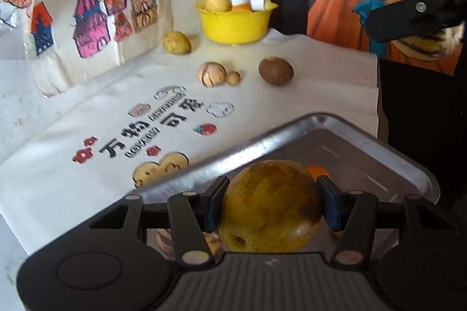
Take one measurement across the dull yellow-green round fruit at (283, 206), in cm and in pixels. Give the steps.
Physical size ≈ 4.6 cm
Edge pixels: (221, 206), (320, 206)
Apparent size = 320 - 221 = 99 px
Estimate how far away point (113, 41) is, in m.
0.420
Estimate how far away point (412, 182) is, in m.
0.270
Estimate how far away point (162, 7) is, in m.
0.533
